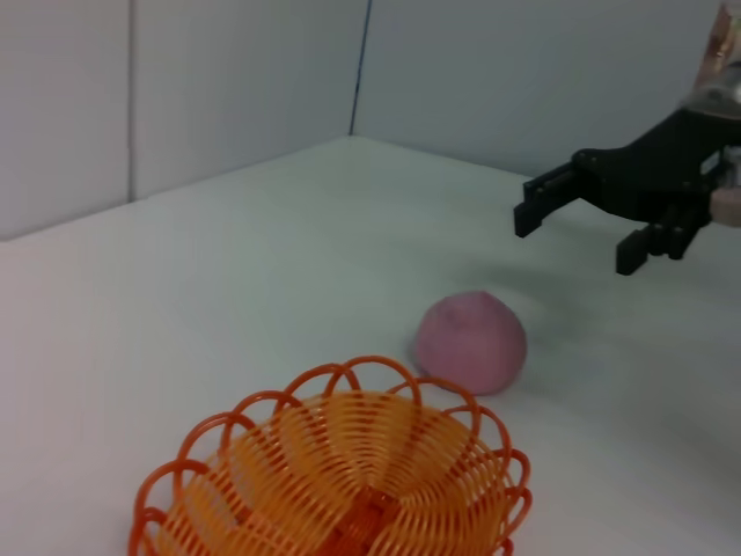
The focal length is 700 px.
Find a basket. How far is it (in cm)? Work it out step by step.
Pixel: (356, 472)
Edge pixels: (177, 456), (525, 456)
Size in the image = 525 - 177 = 348 px
True size ≈ 13.8 cm
Depth = focal length · true size / size in the image = 700 · 13.8 / 348 = 27.8 cm
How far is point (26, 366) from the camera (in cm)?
36.4
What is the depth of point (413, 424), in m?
0.324
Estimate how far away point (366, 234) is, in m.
0.590
